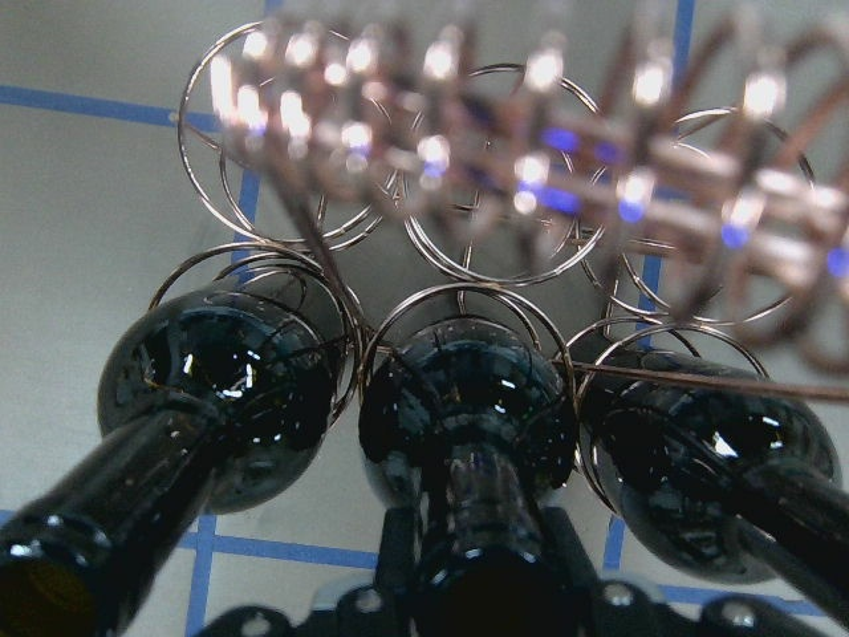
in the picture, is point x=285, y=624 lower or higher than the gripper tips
lower
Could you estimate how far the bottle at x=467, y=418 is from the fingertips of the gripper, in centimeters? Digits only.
3
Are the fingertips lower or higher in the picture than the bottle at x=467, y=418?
lower
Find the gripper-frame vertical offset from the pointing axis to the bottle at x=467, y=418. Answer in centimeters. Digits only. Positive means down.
-3
